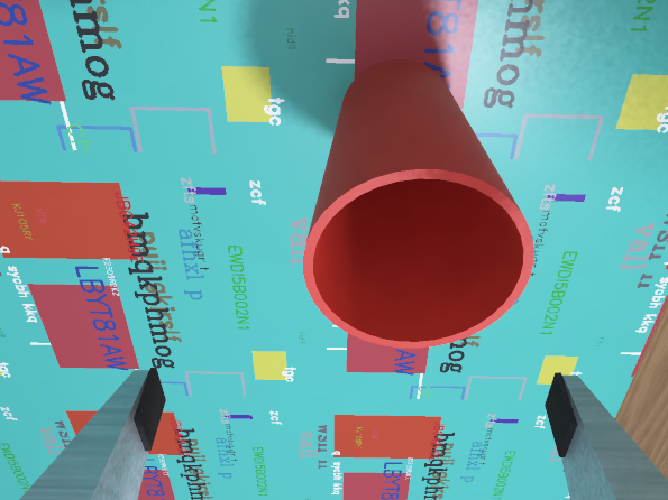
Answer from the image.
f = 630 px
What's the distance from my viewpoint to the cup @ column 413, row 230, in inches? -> Around 9.5in.
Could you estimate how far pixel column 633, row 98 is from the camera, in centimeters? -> Around 25.9cm.
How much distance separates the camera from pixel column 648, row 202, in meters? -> Around 0.291m.
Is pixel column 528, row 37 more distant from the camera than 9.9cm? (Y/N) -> Y.
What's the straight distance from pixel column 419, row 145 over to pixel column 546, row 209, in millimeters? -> Around 141mm.
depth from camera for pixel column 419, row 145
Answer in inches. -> Around 7.0in.
